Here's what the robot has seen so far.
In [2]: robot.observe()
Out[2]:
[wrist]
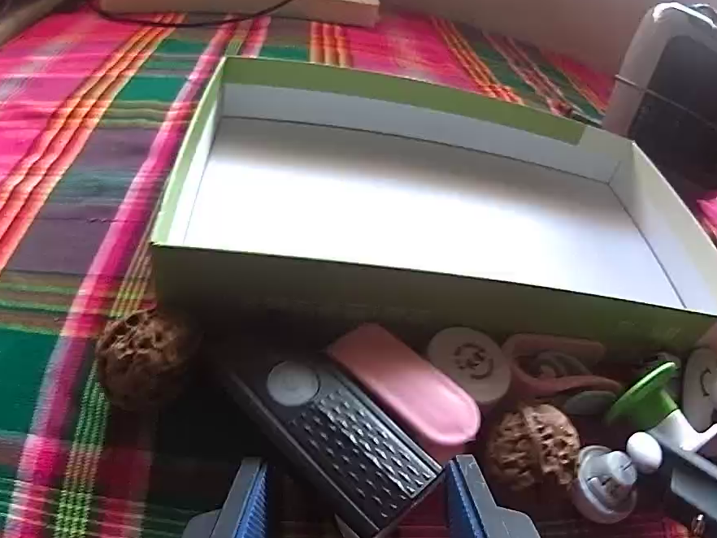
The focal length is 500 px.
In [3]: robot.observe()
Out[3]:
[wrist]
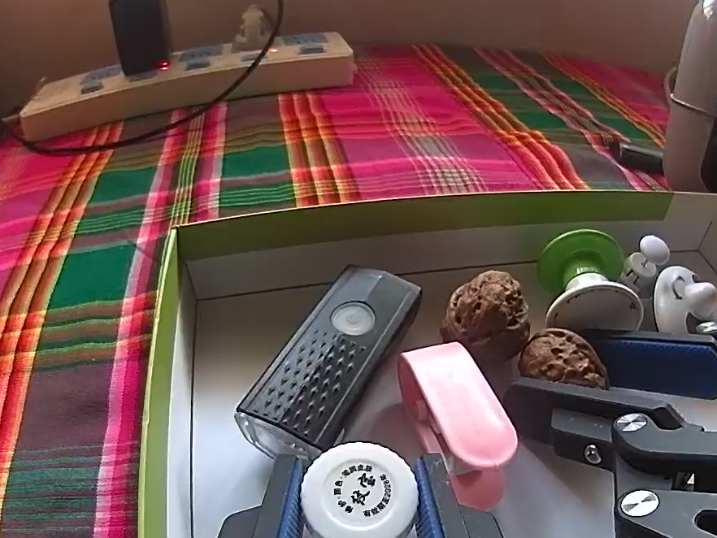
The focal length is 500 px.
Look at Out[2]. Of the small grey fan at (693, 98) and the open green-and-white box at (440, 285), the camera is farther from the small grey fan.
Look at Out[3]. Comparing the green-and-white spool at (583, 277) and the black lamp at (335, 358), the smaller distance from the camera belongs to the black lamp.
